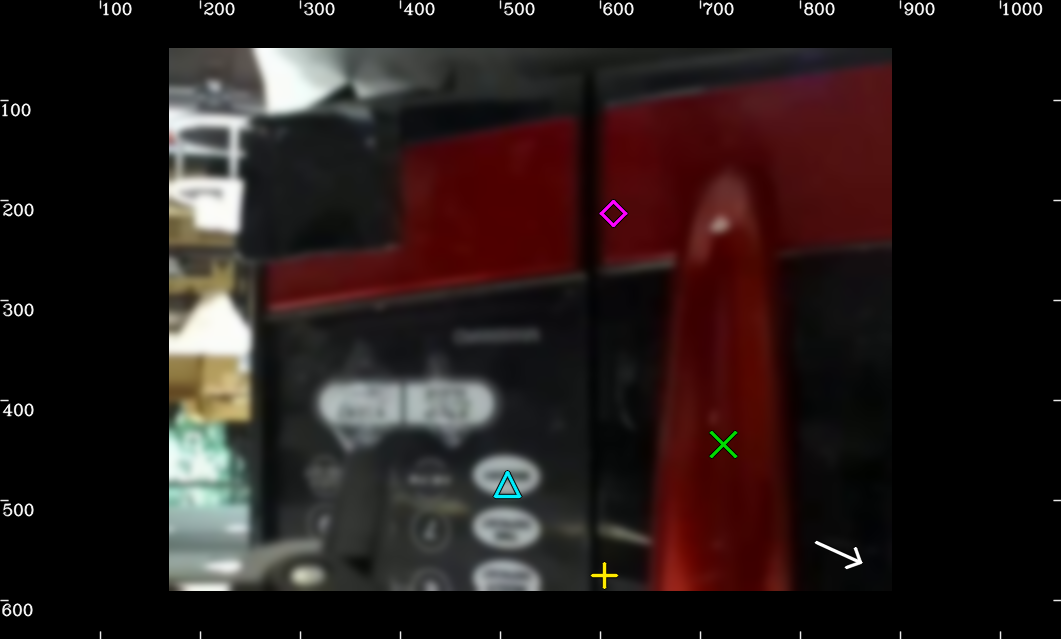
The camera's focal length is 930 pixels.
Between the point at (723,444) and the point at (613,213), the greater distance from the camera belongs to the point at (613,213).
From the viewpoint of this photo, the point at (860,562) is 20.0 centimeters away.
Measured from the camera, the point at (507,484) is 22.1 centimeters away.
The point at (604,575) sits 21.1 centimeters from the camera.
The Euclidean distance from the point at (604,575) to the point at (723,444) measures 5.5 centimeters.
